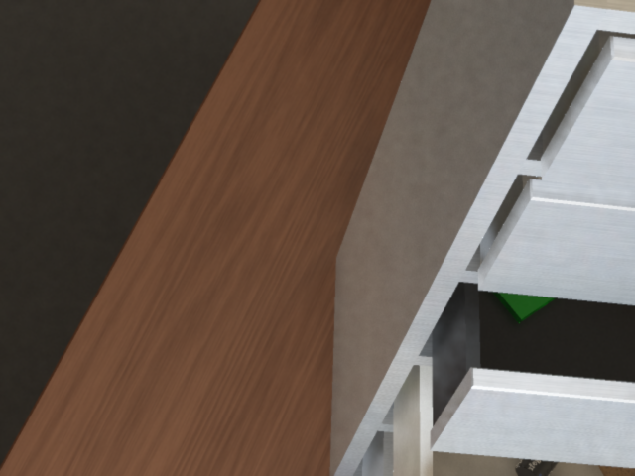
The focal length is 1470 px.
- the surface at (144, 256) distance from viewpoint (cm): 117.3
- the surface at (378, 467) distance from viewpoint (cm): 103.7
- the surface at (53, 340) depth from viewpoint (cm): 196.7
- the surface at (364, 418)–the surface at (53, 340) distance (cm): 105.4
- more remote of the surface at (214, 54) and the surface at (364, 418): surface at (214, 54)
- the surface at (457, 474) distance to camera (cm): 98.4
